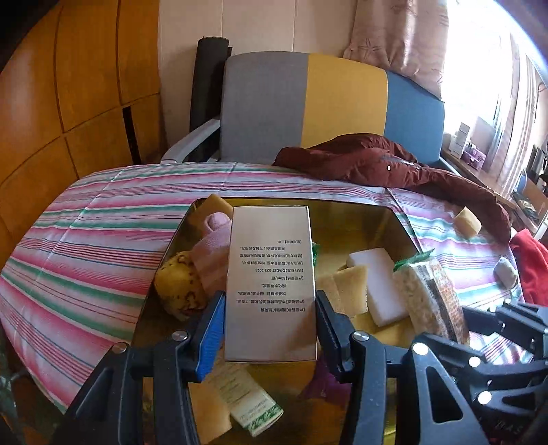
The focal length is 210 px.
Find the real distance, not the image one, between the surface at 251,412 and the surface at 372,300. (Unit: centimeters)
About 15.9 centimeters.

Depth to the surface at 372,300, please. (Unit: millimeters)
About 196 millimeters.

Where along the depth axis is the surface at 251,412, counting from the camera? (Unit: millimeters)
About 110 millimeters.

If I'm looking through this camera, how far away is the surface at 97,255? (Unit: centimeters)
About 25.1 centimeters.

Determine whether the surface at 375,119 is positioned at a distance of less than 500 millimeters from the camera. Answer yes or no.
No.

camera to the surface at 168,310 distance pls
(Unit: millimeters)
About 157 millimeters.

